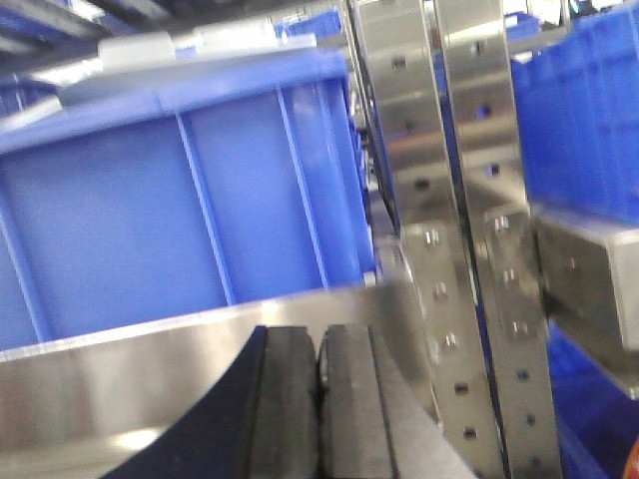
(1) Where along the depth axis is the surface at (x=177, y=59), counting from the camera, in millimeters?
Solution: 313 millimeters.
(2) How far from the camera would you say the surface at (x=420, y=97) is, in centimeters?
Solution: 36.9 centimeters.
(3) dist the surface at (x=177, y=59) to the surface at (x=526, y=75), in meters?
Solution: 0.361 meters.
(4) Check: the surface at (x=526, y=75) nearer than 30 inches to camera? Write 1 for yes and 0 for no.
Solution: 1
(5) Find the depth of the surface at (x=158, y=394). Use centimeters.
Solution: 30.9 centimeters.
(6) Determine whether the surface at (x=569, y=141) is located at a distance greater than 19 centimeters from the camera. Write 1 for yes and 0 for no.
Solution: 1
